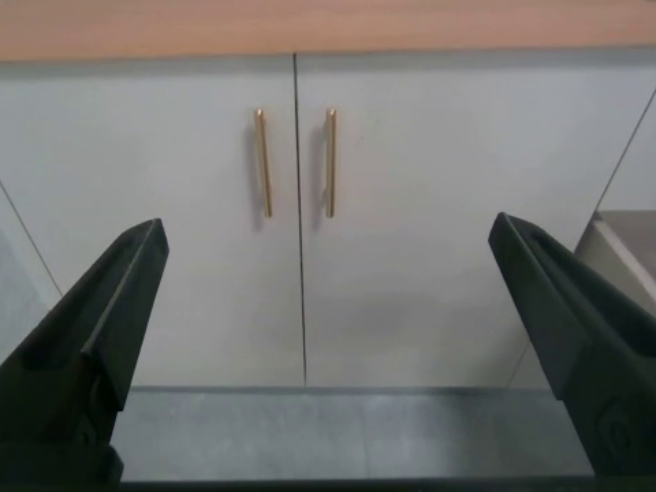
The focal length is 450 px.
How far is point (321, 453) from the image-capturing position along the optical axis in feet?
3.11

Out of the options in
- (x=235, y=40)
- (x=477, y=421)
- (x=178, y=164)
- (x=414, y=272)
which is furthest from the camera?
(x=477, y=421)

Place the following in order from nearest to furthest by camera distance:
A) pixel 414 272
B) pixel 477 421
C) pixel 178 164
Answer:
pixel 178 164, pixel 414 272, pixel 477 421

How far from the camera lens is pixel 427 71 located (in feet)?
1.58

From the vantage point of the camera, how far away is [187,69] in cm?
46.5

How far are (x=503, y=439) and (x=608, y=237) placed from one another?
540 millimetres

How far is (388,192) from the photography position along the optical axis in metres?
0.59

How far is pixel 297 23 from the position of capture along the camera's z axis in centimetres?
50.1

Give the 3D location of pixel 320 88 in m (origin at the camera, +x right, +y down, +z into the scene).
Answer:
(-0.010, -0.172, 0.488)

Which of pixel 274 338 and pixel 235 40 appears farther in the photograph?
pixel 274 338

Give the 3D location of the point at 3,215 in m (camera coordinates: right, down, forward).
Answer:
(-0.457, -0.043, 0.591)

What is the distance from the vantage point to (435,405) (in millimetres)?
1033

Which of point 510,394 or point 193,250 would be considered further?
point 510,394

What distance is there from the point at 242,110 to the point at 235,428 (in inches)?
29.53

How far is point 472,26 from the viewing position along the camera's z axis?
19.40 inches

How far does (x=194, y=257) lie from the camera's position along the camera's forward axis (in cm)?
65.9

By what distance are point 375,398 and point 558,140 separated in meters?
0.71

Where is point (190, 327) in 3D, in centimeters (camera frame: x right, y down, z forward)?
(-24.6, 14.4, 77.5)

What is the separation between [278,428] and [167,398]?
0.28m

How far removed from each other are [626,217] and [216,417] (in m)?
0.87

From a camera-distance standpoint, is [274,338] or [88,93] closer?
[88,93]

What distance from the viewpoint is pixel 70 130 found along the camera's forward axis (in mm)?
508

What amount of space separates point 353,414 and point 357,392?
55mm
